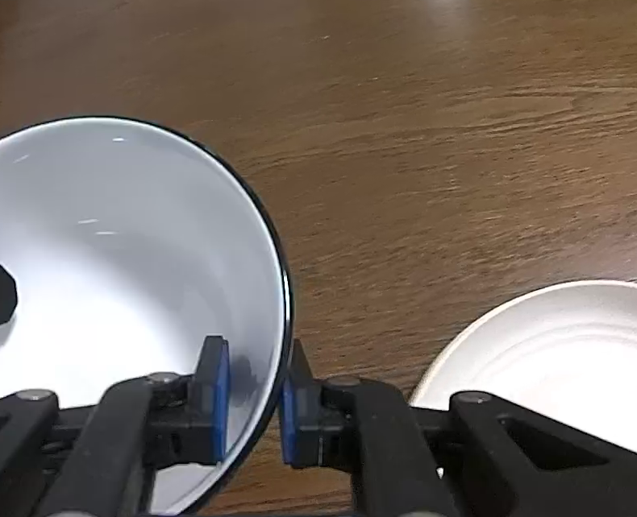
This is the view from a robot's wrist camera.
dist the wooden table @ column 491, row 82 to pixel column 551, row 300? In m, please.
Roughly 0.200 m.
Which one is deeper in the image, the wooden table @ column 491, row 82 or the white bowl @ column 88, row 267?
My answer is the wooden table.
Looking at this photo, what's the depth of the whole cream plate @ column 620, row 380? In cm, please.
Its depth is about 27.8 cm.
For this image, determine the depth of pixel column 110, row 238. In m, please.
The depth is 0.164 m.
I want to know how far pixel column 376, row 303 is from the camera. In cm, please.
Around 33.8 cm.
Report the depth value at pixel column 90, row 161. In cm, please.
Maybe 15.2 cm.
